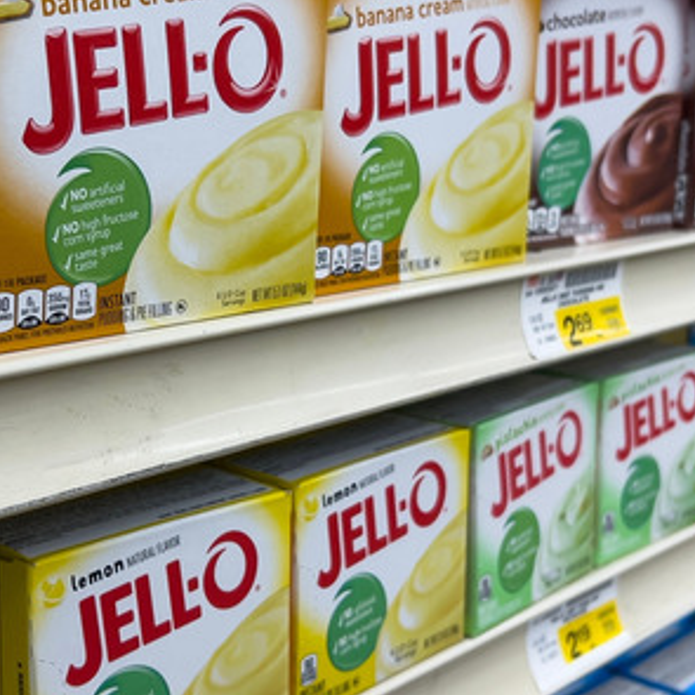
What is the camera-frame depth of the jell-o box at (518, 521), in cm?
49.6
